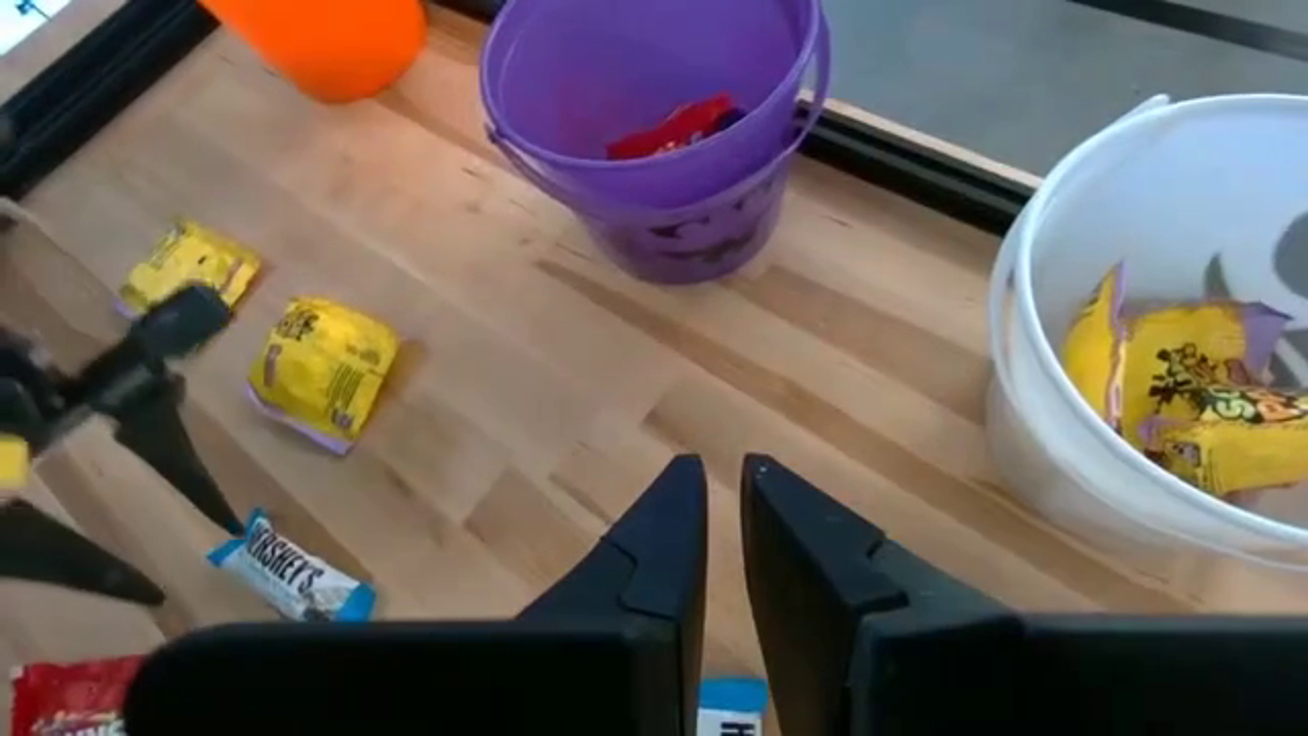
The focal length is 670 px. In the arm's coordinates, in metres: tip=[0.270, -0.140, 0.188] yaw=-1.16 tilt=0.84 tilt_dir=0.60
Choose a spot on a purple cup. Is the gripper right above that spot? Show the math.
Purple cup: at (655, 123)
Where the gripper would land: (791, 615)
Gap right in the picture: about -0.054 m
Gap up in the picture: about 0.267 m
Picture right, in the arm's axes = (cos(yaw), sin(yaw)) = (cos(-1.16), sin(-1.16)) = (0.399, -0.917)
Picture up, in the arm's axes = (-sin(yaw), cos(yaw)) = (0.917, 0.399)
Move = gap right * picture right + gap up * picture up = -0.054 * (0.399, -0.917) + 0.267 * (0.917, 0.399) = (0.223, 0.156) m
New position = tip + move = (0.270, -0.140) + (0.223, 0.156) = (0.493, 0.016) m
Distance to move = sqrt(0.223^2 + 0.156^2) = 0.272 m
Lined up (within 0.02 m)? 0.272 >= 0.02, so no
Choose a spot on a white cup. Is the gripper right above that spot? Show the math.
White cup: at (1145, 350)
Where the gripper would land: (791, 615)
Gap right in the picture: about 0.145 m
Gap up in the picture: about 0.088 m
Picture right, in the arm's axes = (cos(yaw), sin(yaw)) = (cos(-1.16), sin(-1.16)) = (0.399, -0.917)
Picture up, in the arm's axes = (-sin(yaw), cos(yaw)) = (0.917, 0.399)
Move = gap right * picture right + gap up * picture up = 0.145 * (0.399, -0.917) + 0.088 * (0.917, 0.399) = (0.139, -0.098) m
New position = tip + move = (0.270, -0.140) + (0.139, -0.098) = (0.409, -0.238) m
Distance to move = sqrt(0.139^2 + (-0.098)^2) = 0.170 m
Lined up (within 0.02 m)? 0.170 >= 0.02, so no
